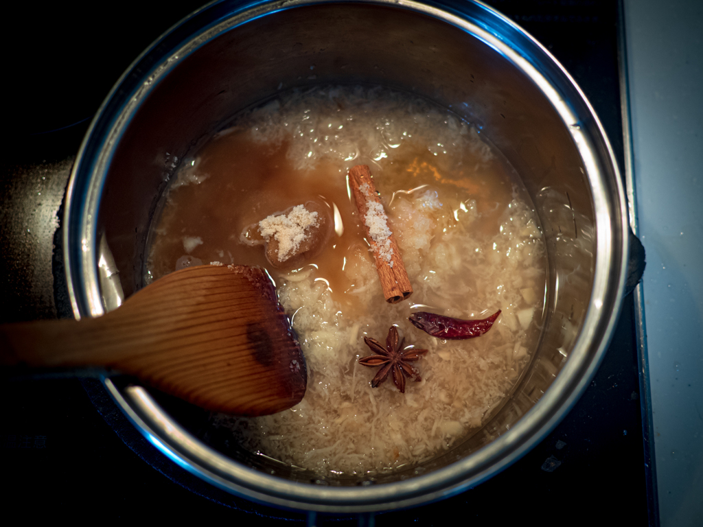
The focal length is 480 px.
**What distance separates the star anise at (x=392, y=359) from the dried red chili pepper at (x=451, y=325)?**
Approx. 3 cm.

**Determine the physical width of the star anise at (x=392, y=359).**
Approx. 3 cm.

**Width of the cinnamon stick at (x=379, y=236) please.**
Approx. 1 cm.

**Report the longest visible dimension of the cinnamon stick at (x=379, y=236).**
Approx. 7 cm.

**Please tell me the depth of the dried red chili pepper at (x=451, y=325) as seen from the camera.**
Approx. 22 cm.

